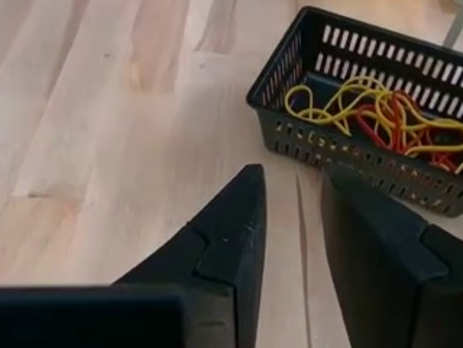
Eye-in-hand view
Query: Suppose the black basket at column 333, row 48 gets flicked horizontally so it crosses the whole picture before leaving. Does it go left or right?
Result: Left
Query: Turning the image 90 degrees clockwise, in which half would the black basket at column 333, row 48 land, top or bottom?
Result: Bottom
